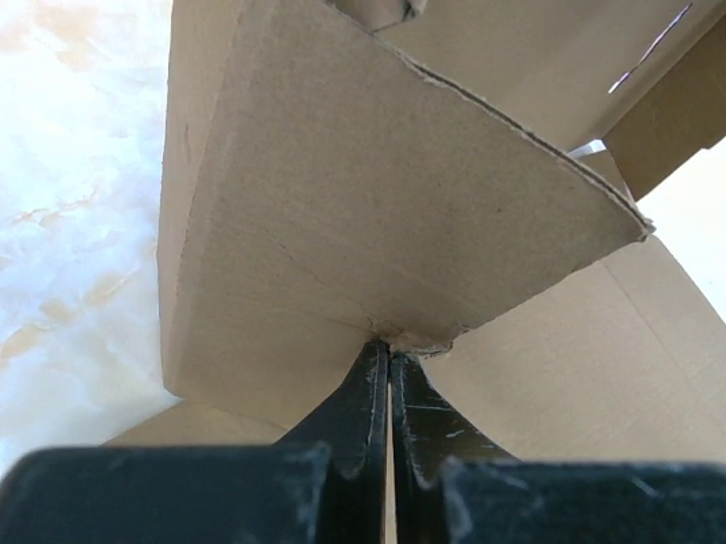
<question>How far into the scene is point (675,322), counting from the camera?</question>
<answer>Approx. 34.6 centimeters.</answer>
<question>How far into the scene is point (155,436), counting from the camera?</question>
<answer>Approx. 19.7 centimeters.</answer>
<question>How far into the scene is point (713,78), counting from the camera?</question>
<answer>Approx. 28.6 centimeters.</answer>
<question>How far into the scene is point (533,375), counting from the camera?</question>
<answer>Approx. 27.8 centimeters.</answer>
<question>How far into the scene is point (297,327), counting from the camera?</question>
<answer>Approx. 14.1 centimeters.</answer>
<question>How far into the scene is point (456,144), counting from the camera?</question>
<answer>Approx. 8.2 centimeters.</answer>
